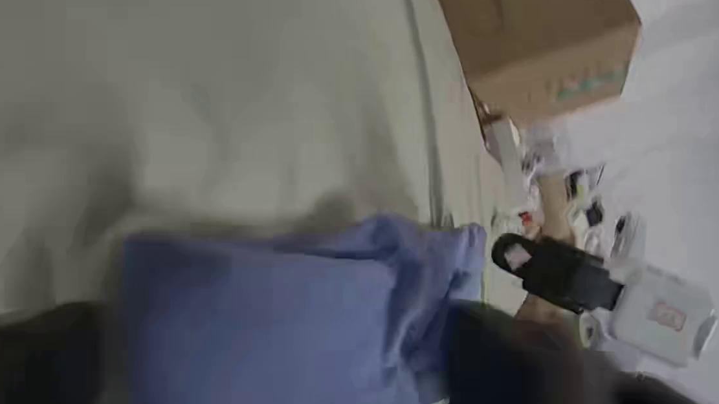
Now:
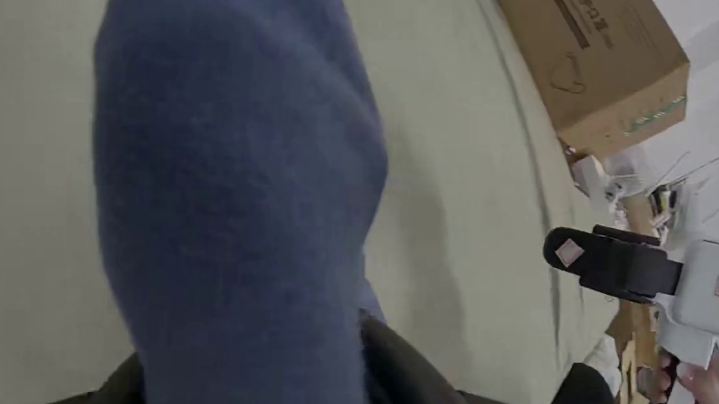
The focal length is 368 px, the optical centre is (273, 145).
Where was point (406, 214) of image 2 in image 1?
[31, 88]
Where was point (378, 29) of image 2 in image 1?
out of view
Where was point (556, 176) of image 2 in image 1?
[462, 126]
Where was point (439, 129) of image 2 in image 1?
out of view
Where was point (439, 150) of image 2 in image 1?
[207, 6]
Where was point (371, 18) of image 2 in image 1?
out of view
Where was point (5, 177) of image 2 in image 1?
out of view
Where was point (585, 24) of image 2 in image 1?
out of view
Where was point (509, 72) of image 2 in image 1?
out of view
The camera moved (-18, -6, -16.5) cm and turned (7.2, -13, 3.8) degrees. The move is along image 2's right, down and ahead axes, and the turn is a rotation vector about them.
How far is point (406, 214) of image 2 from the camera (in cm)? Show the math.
Match in image 1: (31, 88)
Lens distortion: too large to triangulate
Depth: about 30.5 cm
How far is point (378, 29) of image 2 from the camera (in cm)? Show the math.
Match in image 1: out of view, so can't triangulate
Depth: about 41.4 cm
